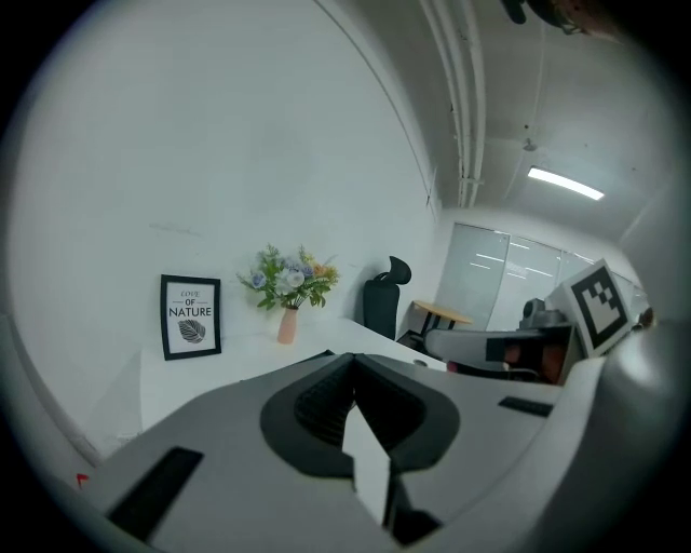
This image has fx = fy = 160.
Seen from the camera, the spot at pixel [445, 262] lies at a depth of 2.82 m.
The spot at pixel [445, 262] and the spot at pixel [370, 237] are 2.54 m apart.
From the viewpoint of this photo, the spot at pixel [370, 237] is 0.95 m away.
